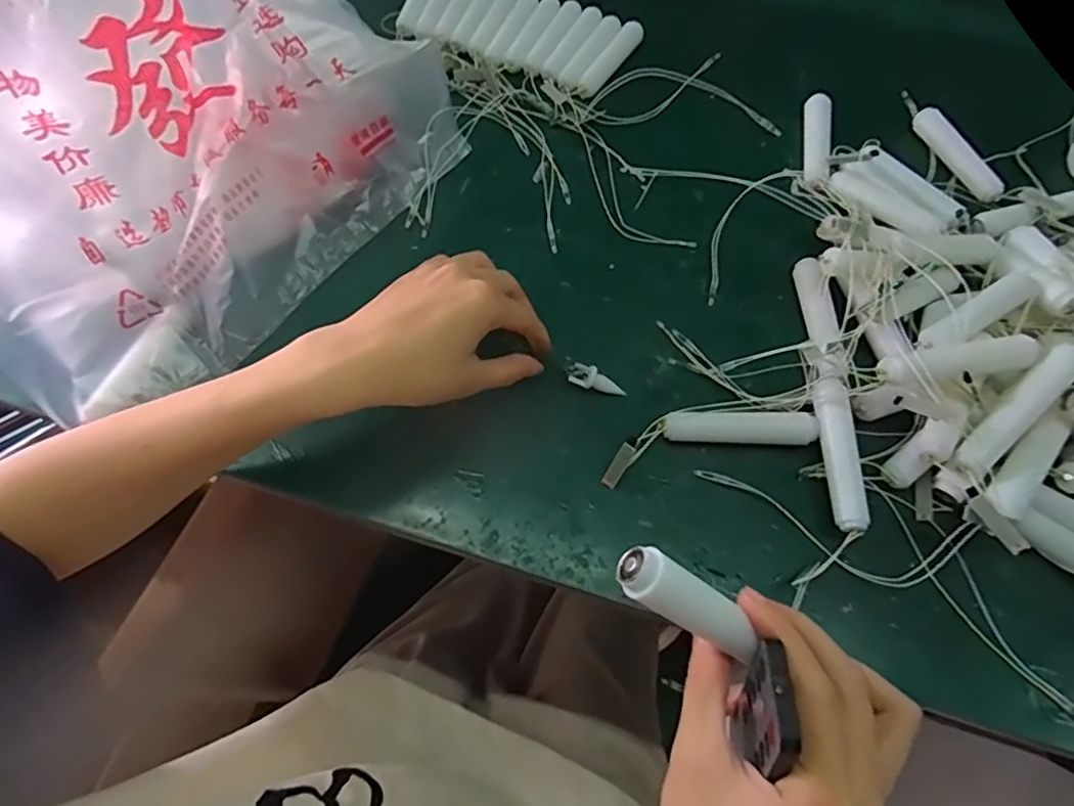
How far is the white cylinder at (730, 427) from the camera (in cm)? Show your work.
Edges: (662, 429), (819, 429)
True size ≈ 9.4 cm
Size in the image = 819 - 662 = 157 px
Focal length ≈ 600 px
Distance = focal length × true size / size in the image = 600 × 9.4 / 157 = 35.9 cm
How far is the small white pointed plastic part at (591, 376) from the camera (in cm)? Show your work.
Edges: (566, 377), (625, 392)
True size ≈ 3.8 cm
Size in the image = √((625 - 566)² + (392 - 377)²) = 61 px
Distance = focal length × true size / size in the image = 600 × 3.8 / 61 = 37.4 cm
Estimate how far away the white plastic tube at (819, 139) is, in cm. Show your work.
Edges: (818, 92), (816, 185)
True size ≈ 7.2 cm
Size in the image = √((818 - 816)² + (185 - 92)²) = 93 px
Distance = focal length × true size / size in the image = 600 × 7.2 / 93 = 46.5 cm
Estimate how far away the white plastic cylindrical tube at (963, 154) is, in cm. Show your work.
Edges: (918, 111), (998, 198)
True size ≈ 9.1 cm
Size in the image = √((998 - 918)² + (198 - 111)²) = 118 px
Distance = focal length × true size / size in the image = 600 × 9.1 / 118 = 46.3 cm
